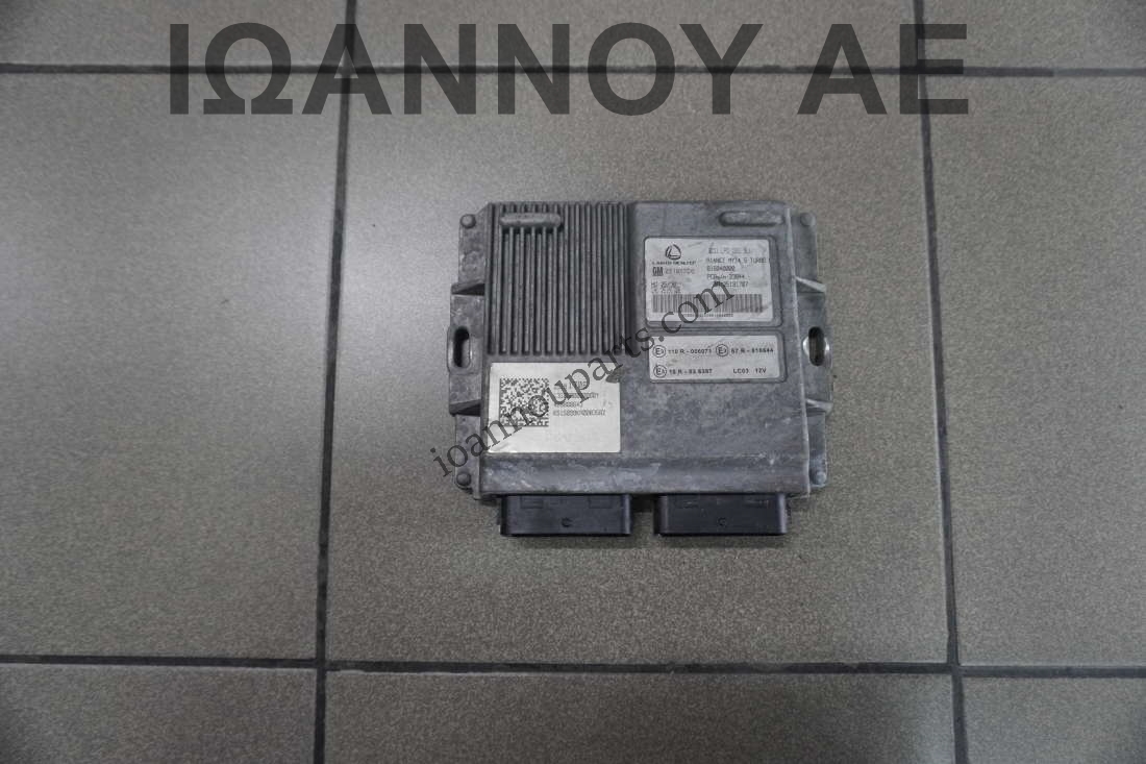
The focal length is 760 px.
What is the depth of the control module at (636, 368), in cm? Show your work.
Endpoints: (445, 359), (830, 359)
Physical span ≈ 20.0 cm
Span in the image = 830 - 445 = 385 px
Depth = focal length × physical span / span in the image = 760 × 20.0 / 385 = 39.5 cm
